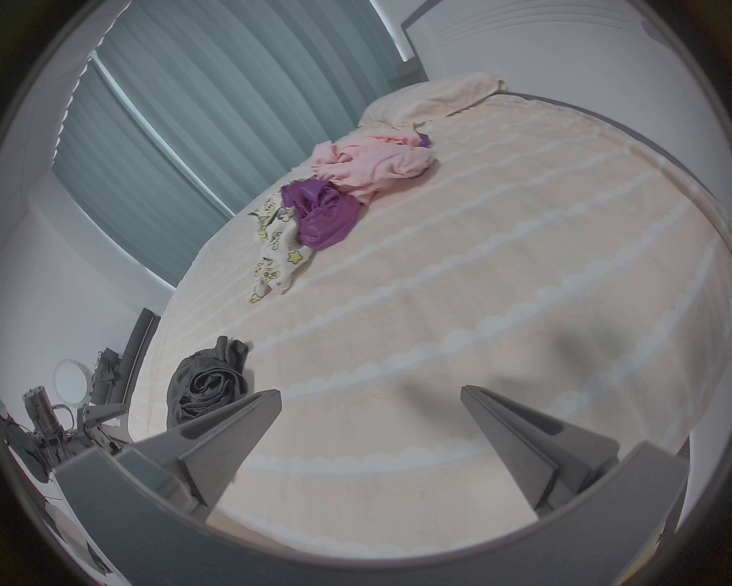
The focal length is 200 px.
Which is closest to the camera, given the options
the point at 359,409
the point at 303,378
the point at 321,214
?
the point at 359,409

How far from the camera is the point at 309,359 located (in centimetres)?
21.3

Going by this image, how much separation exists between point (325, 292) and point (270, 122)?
1.544 meters

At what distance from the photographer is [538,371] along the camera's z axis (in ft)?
0.351

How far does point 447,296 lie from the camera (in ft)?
0.578

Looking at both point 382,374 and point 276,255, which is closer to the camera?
point 382,374

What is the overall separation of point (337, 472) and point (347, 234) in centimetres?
30.8

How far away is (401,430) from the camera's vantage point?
13.2 cm

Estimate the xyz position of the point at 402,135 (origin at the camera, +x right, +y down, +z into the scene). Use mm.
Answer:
(69, -292, 303)

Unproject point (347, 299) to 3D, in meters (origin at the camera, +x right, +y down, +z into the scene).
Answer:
(-0.022, 0.007, 0.235)

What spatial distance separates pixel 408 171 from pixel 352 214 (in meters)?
0.113

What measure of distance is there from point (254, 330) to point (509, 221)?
0.388 m

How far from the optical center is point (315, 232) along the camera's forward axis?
30.3 cm

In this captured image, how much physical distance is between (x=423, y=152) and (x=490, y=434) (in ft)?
1.205

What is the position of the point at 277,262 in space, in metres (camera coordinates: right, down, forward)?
(-0.137, -0.049, 0.293)

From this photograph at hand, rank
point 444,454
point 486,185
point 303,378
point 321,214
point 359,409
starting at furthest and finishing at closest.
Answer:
point 321,214 > point 486,185 > point 303,378 > point 359,409 > point 444,454

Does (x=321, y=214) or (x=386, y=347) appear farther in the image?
(x=321, y=214)

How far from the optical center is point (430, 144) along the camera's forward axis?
1.238ft

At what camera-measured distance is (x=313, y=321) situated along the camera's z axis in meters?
0.241

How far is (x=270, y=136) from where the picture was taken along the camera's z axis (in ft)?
3.611

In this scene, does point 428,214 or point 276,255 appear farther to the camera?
point 276,255

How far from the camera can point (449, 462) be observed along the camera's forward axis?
104 mm

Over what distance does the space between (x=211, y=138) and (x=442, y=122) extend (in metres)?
1.605
